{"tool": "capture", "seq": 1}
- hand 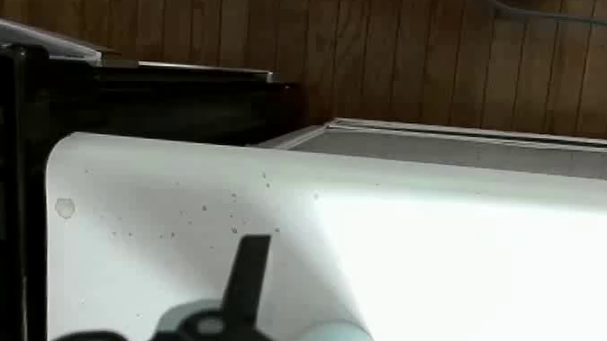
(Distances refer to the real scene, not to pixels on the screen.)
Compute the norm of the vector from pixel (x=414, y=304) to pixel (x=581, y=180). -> approximately 11.3 cm
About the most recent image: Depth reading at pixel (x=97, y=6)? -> approximately 134.4 cm
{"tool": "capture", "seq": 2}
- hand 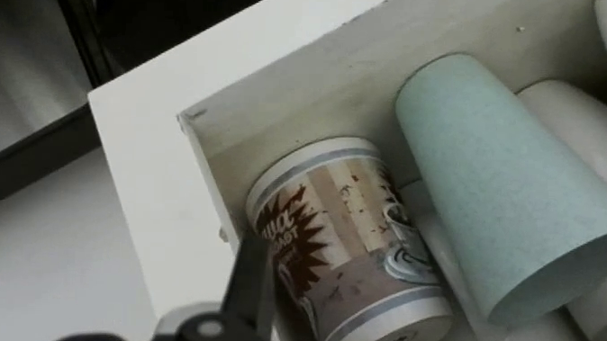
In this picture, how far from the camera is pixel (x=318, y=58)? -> approximately 31.5 cm
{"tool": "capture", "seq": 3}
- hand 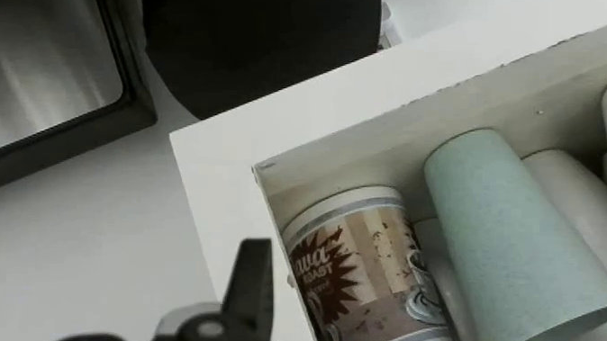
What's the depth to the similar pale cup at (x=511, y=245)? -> approximately 36.1 cm
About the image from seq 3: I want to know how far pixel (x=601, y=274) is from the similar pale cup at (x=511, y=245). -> approximately 5.0 cm
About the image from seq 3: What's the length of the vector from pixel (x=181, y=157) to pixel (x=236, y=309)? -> approximately 24.5 cm
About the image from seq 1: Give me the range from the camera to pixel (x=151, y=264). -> approximately 39.0 cm
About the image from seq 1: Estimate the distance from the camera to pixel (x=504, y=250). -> approximately 34.8 cm
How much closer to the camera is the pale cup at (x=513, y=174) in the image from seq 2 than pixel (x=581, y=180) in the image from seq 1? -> 5.2 cm
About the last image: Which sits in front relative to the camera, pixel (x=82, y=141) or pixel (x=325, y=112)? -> pixel (x=325, y=112)
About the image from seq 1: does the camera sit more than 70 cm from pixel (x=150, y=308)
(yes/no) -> no
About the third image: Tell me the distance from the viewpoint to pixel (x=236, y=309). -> approximately 12.4 cm
